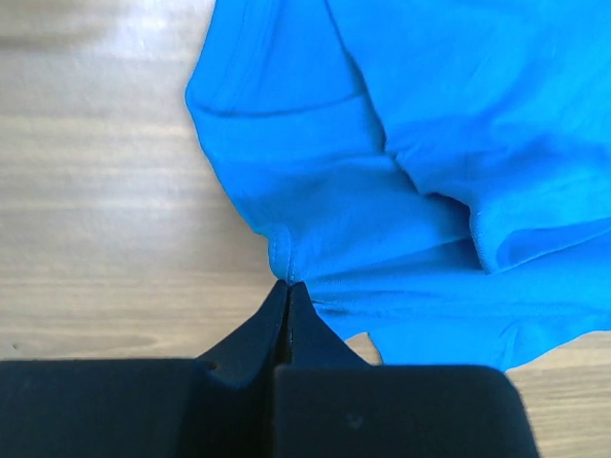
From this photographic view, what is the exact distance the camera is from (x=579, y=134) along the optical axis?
0.709 feet

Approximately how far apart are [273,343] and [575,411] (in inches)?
13.37

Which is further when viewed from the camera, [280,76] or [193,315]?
[193,315]

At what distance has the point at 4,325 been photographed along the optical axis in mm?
213

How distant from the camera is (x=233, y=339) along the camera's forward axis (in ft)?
0.294

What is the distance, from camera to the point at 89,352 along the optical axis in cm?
22.7

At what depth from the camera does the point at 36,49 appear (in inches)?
6.52

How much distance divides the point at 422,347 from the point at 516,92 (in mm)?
157

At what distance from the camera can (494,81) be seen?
0.655 ft

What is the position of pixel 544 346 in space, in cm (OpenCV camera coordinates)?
(16.0, 7.9, 26.5)

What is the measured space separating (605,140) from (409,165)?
4.43 inches

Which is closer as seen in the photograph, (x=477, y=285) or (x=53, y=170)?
(x=53, y=170)

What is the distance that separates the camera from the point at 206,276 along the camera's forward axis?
218mm

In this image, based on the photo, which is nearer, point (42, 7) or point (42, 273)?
point (42, 7)

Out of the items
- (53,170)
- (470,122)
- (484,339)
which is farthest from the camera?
(484,339)

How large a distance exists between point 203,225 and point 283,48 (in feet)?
0.304

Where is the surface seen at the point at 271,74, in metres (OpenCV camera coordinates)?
(-0.015, -0.069, 0.181)

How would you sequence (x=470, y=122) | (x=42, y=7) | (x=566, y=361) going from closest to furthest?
(x=42, y=7) → (x=470, y=122) → (x=566, y=361)

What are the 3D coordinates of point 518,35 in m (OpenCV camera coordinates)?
(0.102, -0.093, 0.193)

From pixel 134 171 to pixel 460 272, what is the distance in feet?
0.571

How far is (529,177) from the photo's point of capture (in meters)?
0.208

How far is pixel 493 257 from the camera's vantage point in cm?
21.3

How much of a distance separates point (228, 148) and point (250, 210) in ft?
0.101
